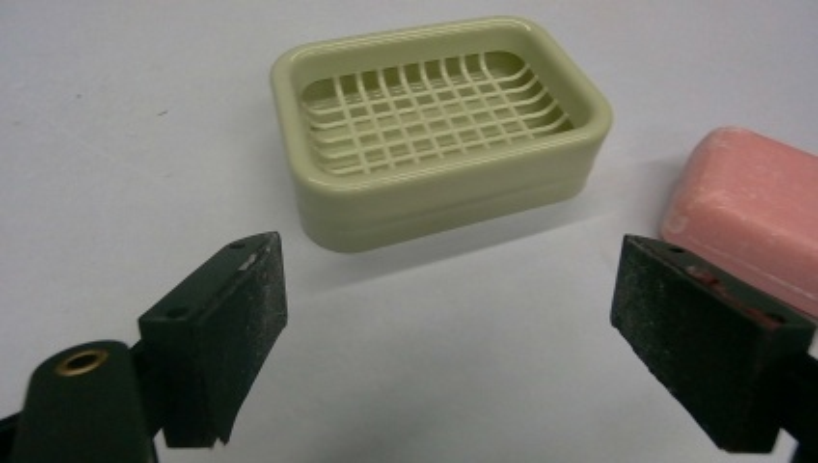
Q: check: width of the soap dish < 30 centimetres?
A: yes
Q: How far away from the viewer does the soap dish sit? [centimeters] Use a full sentence.
A: The photo places the soap dish at a depth of 16.9 centimetres.
Q: Please report the distance between the lens and the pink soap bar. [centimeters] Use a full sentence.
A: The distance between the lens and the pink soap bar is 13.7 centimetres.
